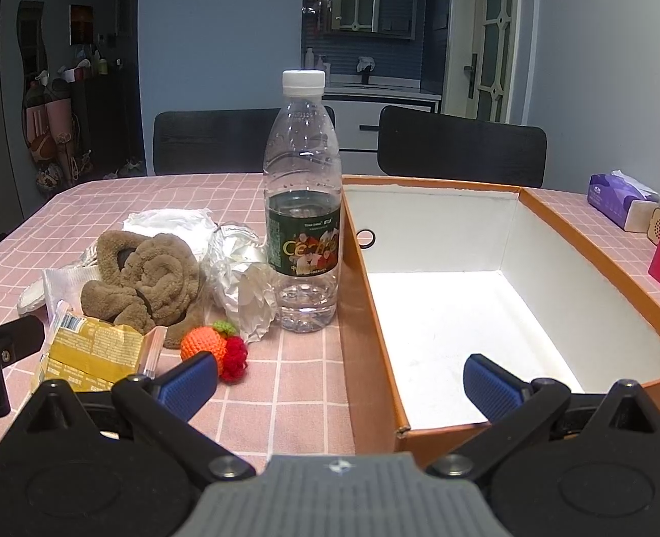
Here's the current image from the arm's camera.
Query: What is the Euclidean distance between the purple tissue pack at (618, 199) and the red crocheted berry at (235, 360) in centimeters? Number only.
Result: 77.2
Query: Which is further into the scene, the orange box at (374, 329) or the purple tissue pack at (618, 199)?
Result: purple tissue pack
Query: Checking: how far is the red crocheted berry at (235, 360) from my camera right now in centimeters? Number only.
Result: 29.0
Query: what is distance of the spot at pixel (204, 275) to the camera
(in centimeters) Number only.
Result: 36.3
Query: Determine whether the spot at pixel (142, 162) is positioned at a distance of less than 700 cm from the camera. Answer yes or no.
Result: Yes
